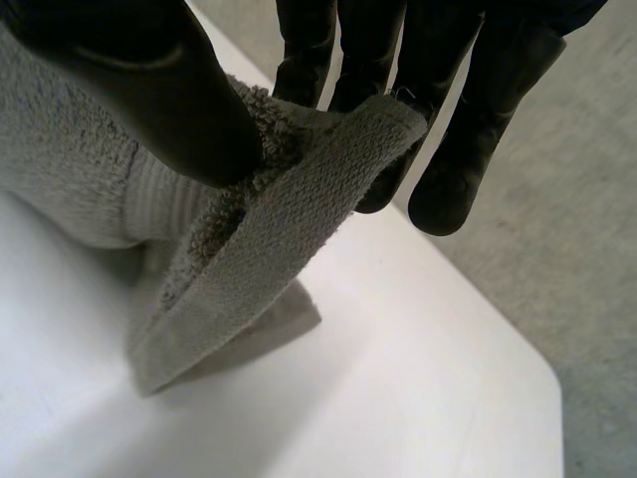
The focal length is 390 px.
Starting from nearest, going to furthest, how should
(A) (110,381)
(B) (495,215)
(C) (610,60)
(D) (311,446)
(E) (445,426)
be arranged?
(A) (110,381)
(D) (311,446)
(E) (445,426)
(C) (610,60)
(B) (495,215)

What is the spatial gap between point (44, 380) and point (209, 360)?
0.319 feet

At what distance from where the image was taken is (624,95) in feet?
1.678

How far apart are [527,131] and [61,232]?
1.963ft

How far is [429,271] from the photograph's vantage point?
0.592 m

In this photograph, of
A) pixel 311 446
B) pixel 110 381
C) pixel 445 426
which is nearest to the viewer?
pixel 110 381

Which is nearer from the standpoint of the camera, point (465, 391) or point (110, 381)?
point (110, 381)

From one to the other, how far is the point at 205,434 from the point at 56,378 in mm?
91

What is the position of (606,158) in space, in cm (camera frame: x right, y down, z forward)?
(40.3, -10.6, 53.6)

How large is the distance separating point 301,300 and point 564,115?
0.469 meters

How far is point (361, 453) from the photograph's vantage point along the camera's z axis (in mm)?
299

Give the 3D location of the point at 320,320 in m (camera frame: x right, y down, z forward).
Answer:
(0.006, 0.079, 0.366)

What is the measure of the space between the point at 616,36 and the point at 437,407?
0.519 m

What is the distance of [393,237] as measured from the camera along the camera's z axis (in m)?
0.599

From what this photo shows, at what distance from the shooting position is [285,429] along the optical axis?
0.903 ft

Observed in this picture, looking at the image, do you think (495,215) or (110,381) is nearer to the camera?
(110,381)

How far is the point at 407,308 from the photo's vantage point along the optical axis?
47.3 centimetres

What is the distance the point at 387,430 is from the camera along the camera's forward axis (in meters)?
0.328

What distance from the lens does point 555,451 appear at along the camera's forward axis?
469 mm

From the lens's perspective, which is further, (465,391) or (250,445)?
(465,391)

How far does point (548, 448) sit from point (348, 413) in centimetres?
31.1

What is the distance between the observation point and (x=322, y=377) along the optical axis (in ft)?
1.060

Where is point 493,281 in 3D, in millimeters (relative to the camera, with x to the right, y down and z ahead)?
(296, 76, 650)
